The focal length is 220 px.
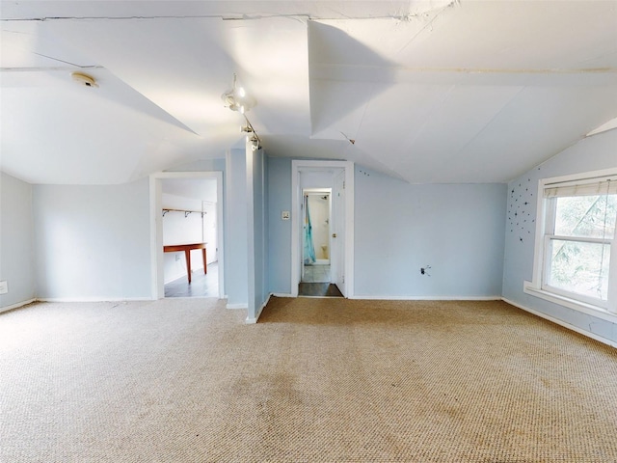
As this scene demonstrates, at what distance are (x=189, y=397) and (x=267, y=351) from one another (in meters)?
0.64

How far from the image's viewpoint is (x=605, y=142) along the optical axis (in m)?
2.00

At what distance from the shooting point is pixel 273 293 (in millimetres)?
3229

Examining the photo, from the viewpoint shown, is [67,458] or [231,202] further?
[231,202]

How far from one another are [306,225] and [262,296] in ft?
10.8

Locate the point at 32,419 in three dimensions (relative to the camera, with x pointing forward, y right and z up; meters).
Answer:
(1.24, -1.58, -1.07)

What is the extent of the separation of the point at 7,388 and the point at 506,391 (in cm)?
338

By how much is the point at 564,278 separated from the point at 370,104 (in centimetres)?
290

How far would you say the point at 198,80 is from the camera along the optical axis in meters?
1.39

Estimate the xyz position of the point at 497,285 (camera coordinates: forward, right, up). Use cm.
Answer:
(309, 271, -78)

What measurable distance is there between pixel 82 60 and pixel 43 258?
317cm

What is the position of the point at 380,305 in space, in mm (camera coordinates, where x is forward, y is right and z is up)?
(2908, 968, -994)

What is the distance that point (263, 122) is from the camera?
2.06 meters

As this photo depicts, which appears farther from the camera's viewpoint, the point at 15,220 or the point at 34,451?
the point at 15,220

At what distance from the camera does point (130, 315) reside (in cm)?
260

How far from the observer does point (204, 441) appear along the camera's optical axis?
3.62ft

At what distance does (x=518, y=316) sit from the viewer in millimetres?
2549

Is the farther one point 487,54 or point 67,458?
point 487,54

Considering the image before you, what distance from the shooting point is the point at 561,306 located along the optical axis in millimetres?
2348

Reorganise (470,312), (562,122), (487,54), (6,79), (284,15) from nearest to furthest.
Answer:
1. (284,15)
2. (487,54)
3. (6,79)
4. (562,122)
5. (470,312)

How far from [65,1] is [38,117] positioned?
185 centimetres

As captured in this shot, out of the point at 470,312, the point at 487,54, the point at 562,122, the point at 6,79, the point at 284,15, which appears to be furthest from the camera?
the point at 470,312

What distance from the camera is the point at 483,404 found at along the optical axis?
1335 mm
